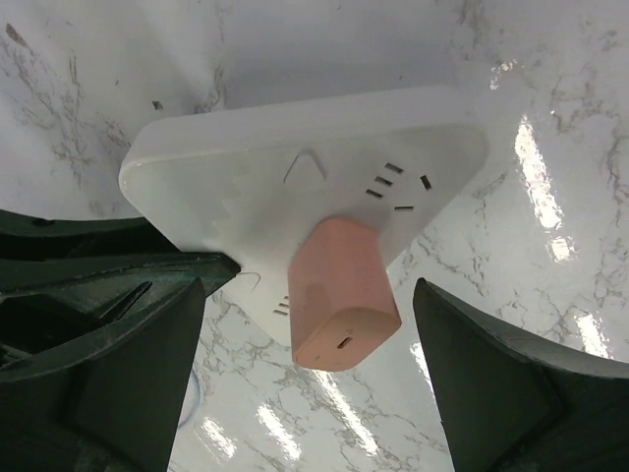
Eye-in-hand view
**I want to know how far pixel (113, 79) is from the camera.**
0.208 m, roughly.

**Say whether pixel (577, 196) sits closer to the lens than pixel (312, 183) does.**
No

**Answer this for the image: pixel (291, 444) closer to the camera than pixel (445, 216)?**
No

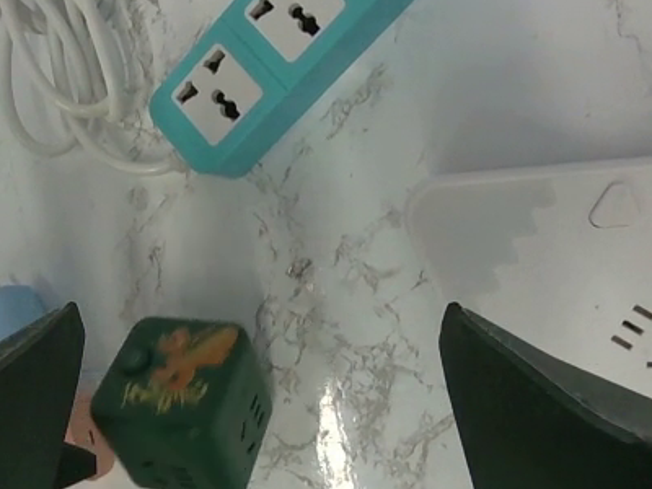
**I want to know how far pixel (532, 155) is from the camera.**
0.268 m, roughly.

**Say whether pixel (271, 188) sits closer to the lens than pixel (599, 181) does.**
No

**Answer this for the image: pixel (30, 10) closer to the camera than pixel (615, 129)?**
No

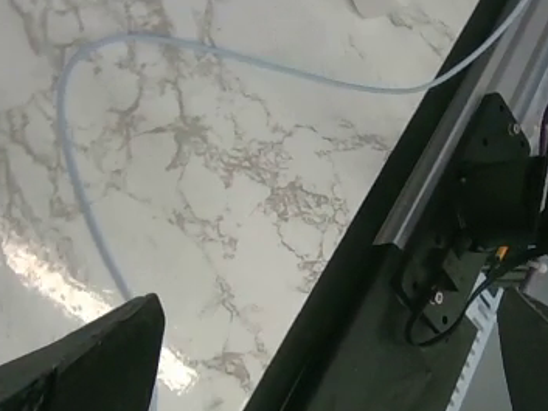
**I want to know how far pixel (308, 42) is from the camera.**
0.374 m, roughly.

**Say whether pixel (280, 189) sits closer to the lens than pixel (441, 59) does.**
Yes

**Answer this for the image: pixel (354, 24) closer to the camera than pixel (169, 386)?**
No

